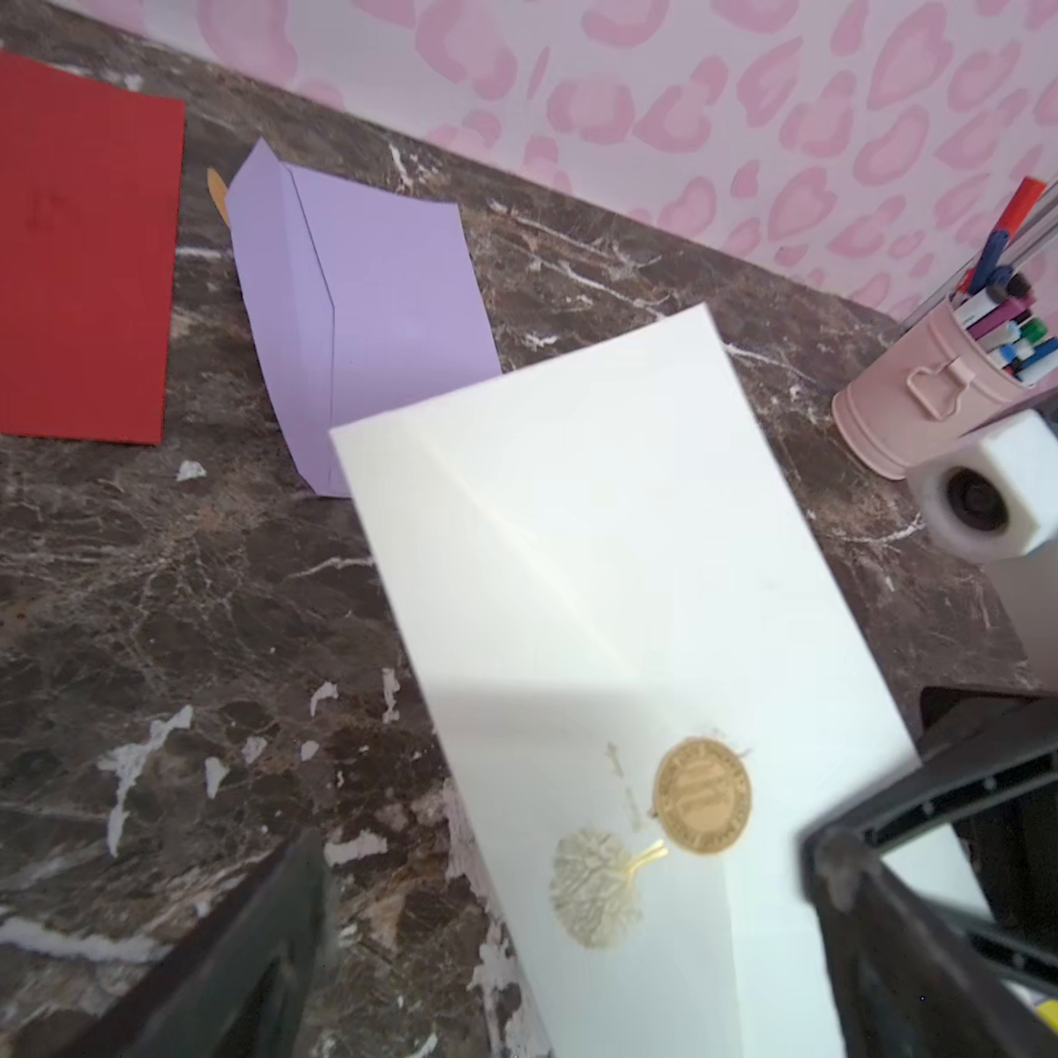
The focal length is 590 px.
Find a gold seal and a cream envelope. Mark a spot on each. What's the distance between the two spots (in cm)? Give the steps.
Gold seal: pixel (704, 795), depth ≈ 13.9 cm
Cream envelope: pixel (622, 611), depth ≈ 14.6 cm
Difference in the image plane ≈ 4.4 cm
Depth difference = 14.6 - 13.9 = 0.7 cm
Total distance = sqrt(difference in the image plane^2 + depth difference^2) = sqrt(4.4^2 + 0.7^2) = 4.5 cm
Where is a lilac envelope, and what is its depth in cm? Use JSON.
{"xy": [363, 302], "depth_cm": 32.0}
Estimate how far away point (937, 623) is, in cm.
44.1
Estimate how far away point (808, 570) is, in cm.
15.7
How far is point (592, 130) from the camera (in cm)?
48.4
